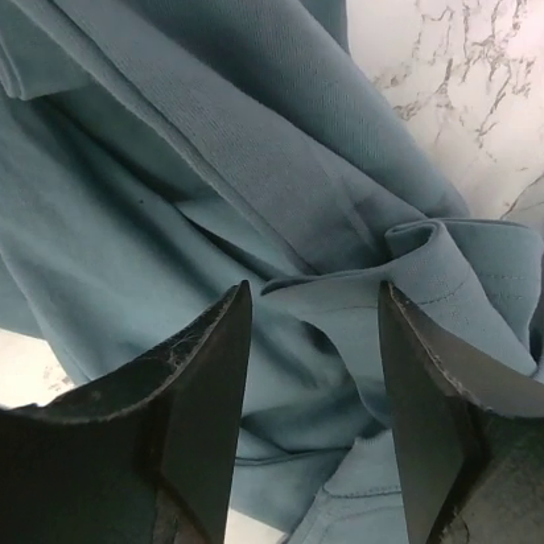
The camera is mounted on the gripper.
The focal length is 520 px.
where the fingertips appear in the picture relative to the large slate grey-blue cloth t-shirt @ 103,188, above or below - Below.
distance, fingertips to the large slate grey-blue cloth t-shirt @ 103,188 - 0.100 meters.
